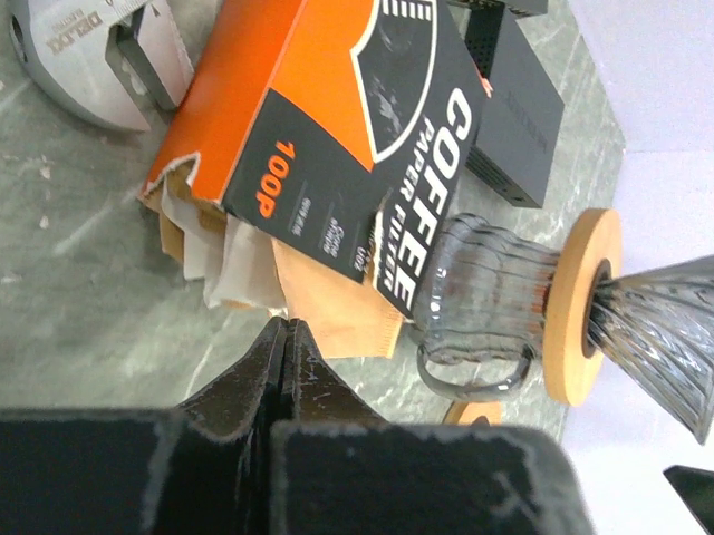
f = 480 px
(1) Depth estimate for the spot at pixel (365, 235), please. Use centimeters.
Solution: 18.9 cm
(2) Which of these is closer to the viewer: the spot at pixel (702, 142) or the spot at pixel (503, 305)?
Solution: The spot at pixel (503, 305)
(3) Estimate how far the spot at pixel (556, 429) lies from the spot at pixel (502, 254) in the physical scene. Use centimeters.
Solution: 53.1 cm
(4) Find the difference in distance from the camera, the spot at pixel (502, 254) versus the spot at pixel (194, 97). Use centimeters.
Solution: 14.8 cm
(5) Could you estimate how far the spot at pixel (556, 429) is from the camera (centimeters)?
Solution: 73.6 cm
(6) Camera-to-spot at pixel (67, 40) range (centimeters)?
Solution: 13.2 cm
